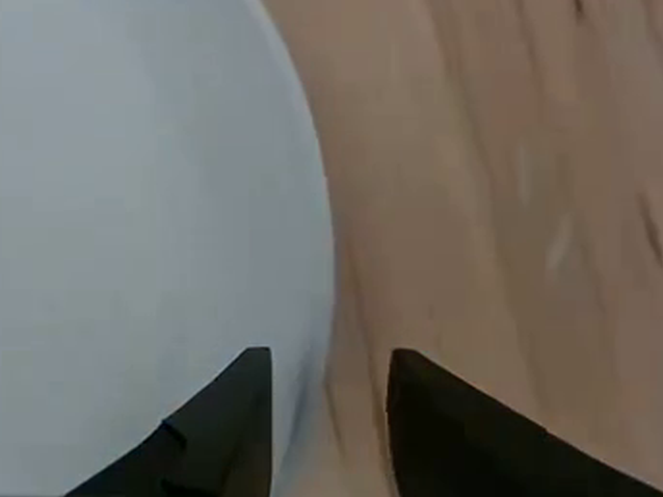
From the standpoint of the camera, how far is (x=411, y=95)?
148 millimetres

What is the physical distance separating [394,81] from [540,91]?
3.3 centimetres

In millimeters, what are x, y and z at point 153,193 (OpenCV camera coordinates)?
(-42, -13, 143)

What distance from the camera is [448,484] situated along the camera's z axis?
7.9 cm

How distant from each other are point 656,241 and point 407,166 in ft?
0.185

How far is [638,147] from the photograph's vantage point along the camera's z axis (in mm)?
147

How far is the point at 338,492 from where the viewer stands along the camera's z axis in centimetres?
14.3

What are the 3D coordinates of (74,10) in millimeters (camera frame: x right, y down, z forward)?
(-61, -57, 143)

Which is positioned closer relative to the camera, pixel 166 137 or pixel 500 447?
pixel 500 447

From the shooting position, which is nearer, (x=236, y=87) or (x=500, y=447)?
(x=500, y=447)

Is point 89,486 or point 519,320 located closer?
point 89,486

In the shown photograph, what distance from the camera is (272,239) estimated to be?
0.143 meters

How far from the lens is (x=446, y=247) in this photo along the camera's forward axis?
146 mm

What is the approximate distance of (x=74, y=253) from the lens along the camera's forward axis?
0.467 ft

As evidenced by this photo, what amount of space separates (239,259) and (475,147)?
0.059 m

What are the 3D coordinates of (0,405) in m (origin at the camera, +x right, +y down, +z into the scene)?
(-0.080, 0.038, 0.141)

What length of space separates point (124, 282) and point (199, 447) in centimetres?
8.3

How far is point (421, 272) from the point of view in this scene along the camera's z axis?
14.6cm

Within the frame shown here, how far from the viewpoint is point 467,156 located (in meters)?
0.147

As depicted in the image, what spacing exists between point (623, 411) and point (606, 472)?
0.084m

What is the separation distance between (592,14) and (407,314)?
0.079m
